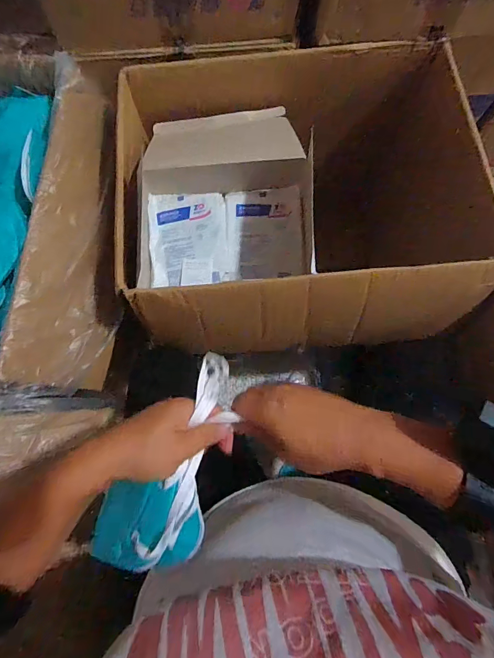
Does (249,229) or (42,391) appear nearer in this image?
(42,391)

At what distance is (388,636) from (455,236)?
563 mm

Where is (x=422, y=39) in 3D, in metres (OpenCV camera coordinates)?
(0.297, -0.494, 0.584)

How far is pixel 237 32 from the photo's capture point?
0.569 metres

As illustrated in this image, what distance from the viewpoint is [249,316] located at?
56.0 cm

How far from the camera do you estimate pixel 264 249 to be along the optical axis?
0.619m

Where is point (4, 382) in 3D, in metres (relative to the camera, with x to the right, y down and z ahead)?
(-0.318, 0.066, 0.475)

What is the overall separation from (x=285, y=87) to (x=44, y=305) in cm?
58.0

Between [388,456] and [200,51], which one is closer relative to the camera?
[388,456]

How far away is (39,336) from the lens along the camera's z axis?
516 mm

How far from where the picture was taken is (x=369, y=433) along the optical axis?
0.949 feet

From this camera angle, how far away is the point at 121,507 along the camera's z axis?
1.114 ft

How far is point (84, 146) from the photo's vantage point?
60.1cm

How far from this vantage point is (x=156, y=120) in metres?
0.656

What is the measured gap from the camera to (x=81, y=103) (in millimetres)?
593

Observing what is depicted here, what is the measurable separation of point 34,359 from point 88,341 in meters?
0.087

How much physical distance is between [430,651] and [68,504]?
0.245 meters

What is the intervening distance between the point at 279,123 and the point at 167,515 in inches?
25.19

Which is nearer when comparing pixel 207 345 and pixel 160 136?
pixel 207 345

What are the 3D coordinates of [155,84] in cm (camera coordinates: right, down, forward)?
(-16.6, -44.5, 61.0)

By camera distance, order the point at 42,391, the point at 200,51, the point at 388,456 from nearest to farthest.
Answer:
1. the point at 388,456
2. the point at 42,391
3. the point at 200,51

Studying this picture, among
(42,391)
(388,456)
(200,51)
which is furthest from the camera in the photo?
(200,51)

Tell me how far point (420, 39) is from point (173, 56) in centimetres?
42.3
